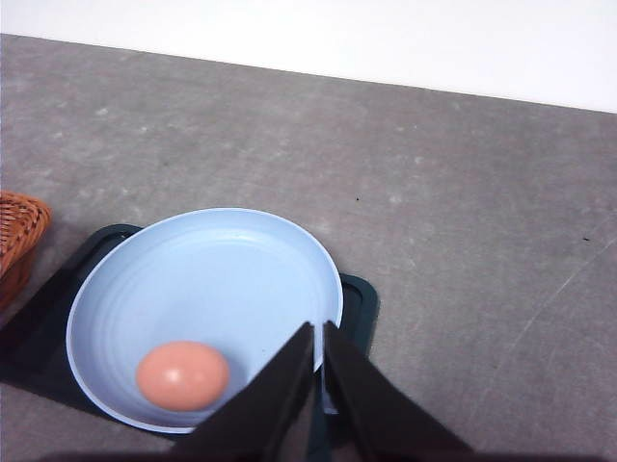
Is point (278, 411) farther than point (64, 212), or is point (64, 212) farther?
point (64, 212)

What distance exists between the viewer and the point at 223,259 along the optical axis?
385mm

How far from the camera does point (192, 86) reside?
664mm

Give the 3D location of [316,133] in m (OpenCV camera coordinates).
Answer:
(0.000, -0.127, 0.571)

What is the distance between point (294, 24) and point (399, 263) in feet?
1.457

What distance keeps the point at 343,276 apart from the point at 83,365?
0.675 ft

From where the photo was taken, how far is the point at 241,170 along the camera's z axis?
0.505 meters

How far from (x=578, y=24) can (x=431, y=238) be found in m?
0.381

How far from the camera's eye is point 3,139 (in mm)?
545

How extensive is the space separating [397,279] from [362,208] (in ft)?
0.333

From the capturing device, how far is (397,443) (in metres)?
0.067

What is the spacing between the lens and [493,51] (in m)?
0.614

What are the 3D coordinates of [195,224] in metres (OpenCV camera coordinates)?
(-0.110, -0.005, 0.393)

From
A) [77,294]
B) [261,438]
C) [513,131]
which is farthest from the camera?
[513,131]

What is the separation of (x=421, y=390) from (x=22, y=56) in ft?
2.691

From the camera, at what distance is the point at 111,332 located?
1.086 ft

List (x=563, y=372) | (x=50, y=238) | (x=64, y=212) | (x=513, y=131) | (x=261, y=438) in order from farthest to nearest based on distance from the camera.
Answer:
(x=513, y=131)
(x=64, y=212)
(x=50, y=238)
(x=563, y=372)
(x=261, y=438)

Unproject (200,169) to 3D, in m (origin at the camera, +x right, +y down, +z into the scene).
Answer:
(-0.135, -0.070, 0.506)

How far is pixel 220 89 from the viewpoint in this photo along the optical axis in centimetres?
65.7

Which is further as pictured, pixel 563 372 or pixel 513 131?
pixel 513 131

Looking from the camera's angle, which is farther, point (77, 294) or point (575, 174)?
point (575, 174)

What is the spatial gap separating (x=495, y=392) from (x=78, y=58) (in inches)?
30.92

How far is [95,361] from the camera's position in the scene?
0.307 m
